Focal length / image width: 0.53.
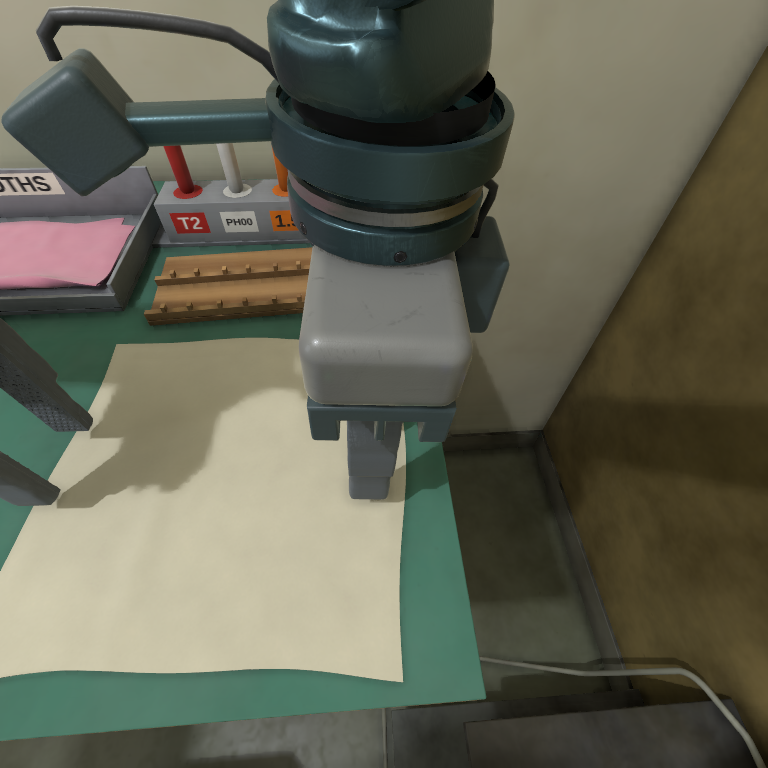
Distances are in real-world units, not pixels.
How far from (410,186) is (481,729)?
0.688 metres

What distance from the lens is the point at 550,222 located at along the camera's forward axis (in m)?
0.667

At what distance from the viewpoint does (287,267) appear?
43.0 centimetres

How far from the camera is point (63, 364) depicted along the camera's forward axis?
36.5 centimetres

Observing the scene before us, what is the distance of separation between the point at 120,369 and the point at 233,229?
0.196 m

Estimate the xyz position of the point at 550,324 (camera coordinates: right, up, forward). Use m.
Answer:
(0.336, 0.120, 0.849)

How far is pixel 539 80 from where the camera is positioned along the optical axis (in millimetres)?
512

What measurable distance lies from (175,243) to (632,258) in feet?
2.355

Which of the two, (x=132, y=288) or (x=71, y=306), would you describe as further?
(x=132, y=288)

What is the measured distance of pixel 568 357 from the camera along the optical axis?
0.936 meters

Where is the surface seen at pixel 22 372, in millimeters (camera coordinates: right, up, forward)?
(-209, 7, 243)

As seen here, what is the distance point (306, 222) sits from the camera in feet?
0.416

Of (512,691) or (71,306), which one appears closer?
(71,306)

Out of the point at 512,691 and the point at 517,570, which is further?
the point at 517,570

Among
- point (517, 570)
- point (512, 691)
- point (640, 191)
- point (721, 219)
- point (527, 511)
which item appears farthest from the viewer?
point (527, 511)

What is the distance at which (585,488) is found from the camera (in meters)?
0.961

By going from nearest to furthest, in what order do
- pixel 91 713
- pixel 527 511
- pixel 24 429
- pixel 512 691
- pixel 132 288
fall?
pixel 91 713 → pixel 24 429 → pixel 132 288 → pixel 512 691 → pixel 527 511

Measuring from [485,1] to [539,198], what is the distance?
1.932ft

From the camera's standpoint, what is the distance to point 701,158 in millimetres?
601

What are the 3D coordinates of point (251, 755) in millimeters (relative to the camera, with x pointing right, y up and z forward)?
(-255, -714, 810)

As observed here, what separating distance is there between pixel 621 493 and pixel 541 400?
0.302m

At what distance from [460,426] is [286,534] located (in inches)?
35.44

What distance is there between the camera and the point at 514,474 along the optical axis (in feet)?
3.871
